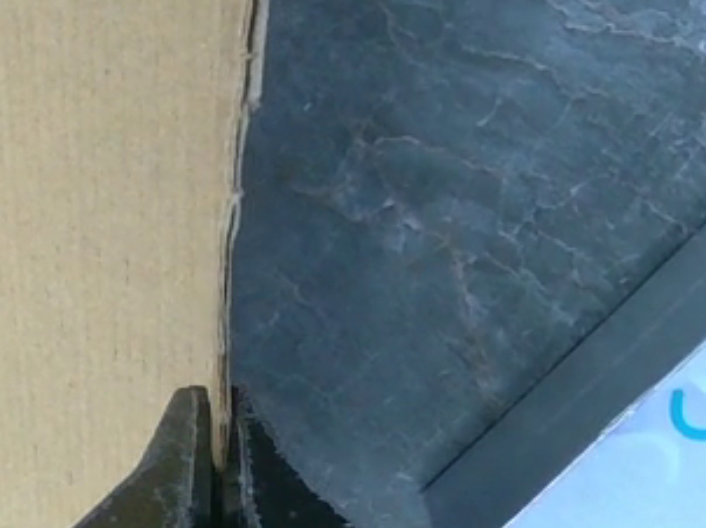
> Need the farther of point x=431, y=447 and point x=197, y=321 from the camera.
point x=431, y=447
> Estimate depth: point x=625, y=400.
around 20.2 cm
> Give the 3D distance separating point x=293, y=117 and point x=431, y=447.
around 9.2 cm
